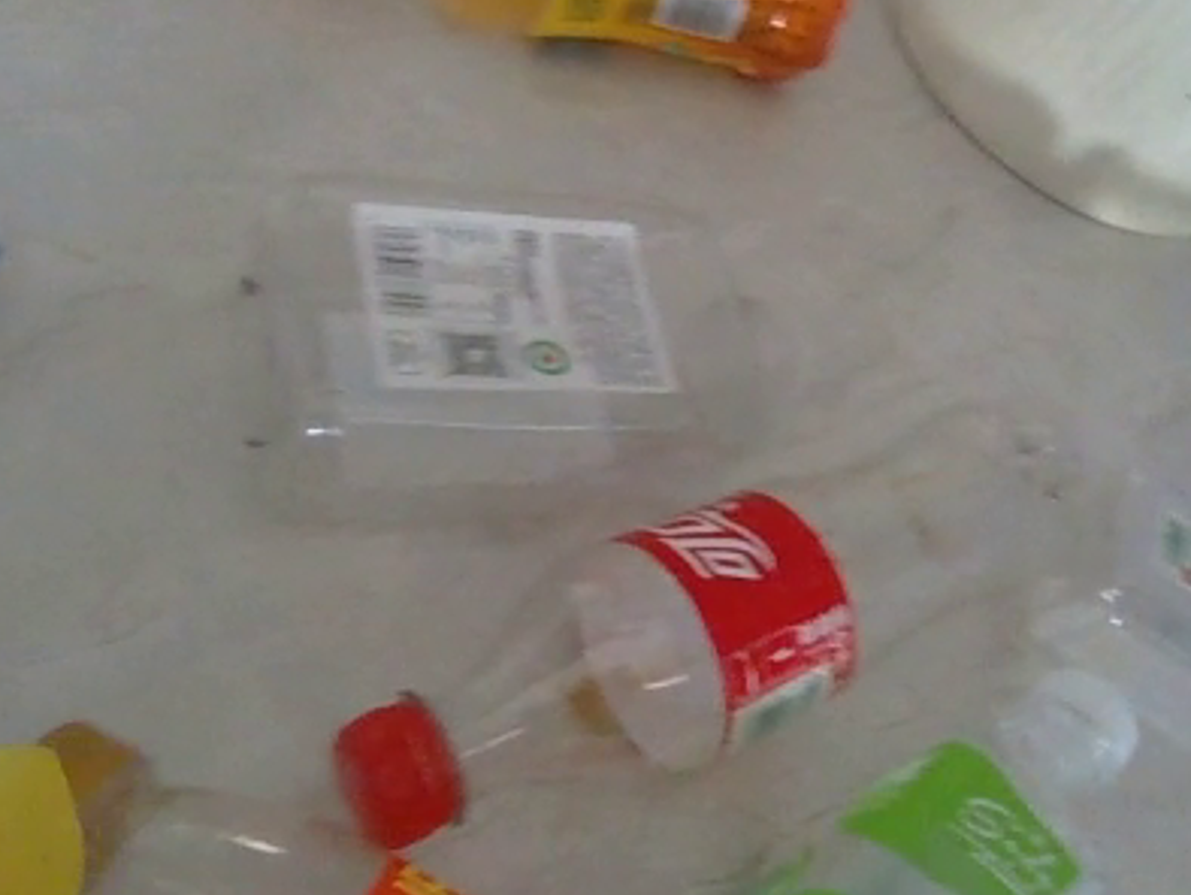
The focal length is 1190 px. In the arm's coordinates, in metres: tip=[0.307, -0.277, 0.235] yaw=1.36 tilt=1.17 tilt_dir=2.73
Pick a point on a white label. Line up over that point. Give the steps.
White label: at (485, 297)
Going straight down, the gripper lands: below the image
Offset right in the image ≈ 0.018 m
Offset up in the image ≈ 0.186 m
Image right, in the arm's axes = (cos(yaw), sin(yaw)) = (cos(1.36), sin(1.36)) = (0.209, 0.978)
Image up, in the arm's axes = (-sin(yaw), cos(yaw)) = (-0.978, 0.209)
Move = offset right * image right + offset up * image up = 0.018 * (0.209, 0.978) + 0.186 * (-0.978, 0.209) = (-0.178, 0.056) m
Target = tip + move = (0.307, -0.277) + (-0.178, 0.056) = (0.129, -0.221) m
Distance to move = sqrt((-0.178)^2 + 0.056^2) = 0.187 m
Already lined up (within 0.02 m)? 0.187 >= 0.02, so no
